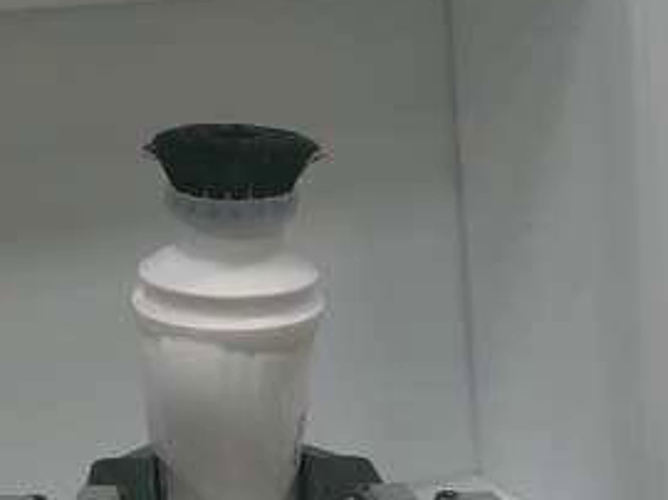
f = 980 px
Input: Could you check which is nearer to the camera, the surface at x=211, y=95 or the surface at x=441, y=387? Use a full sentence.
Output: Looking at the surface at x=211, y=95 and the surface at x=441, y=387, what sits nearer the lens is the surface at x=211, y=95.
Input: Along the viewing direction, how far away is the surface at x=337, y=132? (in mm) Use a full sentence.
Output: The camera's distance to the surface at x=337, y=132 comes out to 372mm.
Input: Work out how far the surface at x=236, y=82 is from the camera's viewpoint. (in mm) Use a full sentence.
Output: The picture puts the surface at x=236, y=82 at a depth of 353mm.
